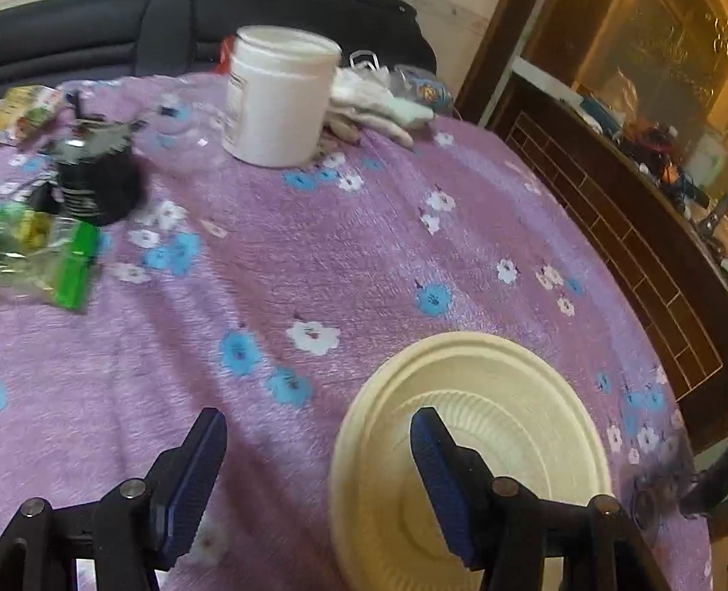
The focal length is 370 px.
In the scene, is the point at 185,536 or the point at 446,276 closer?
the point at 185,536

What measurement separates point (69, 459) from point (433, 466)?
14.8 centimetres

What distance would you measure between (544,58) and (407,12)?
1.763 feet

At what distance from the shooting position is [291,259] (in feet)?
0.728

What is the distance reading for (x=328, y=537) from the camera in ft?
0.421

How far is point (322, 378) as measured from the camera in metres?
0.174

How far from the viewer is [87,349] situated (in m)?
0.142

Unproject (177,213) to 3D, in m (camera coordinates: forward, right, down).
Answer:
(0.192, -0.107, -0.050)

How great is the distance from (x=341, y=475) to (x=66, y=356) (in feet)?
0.474

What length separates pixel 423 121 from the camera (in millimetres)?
388

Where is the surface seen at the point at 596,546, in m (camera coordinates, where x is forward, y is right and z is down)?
(0.052, 0.052, 0.051)

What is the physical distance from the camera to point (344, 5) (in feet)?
3.267

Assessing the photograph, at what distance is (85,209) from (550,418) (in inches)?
11.77

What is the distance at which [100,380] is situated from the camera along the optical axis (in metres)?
0.136

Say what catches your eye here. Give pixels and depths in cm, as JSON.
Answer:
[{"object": "white plastic jar", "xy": [282, 95], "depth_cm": 23.6}]

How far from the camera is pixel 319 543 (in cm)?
12.5

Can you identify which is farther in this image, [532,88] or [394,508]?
[532,88]

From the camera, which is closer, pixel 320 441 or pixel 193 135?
pixel 320 441
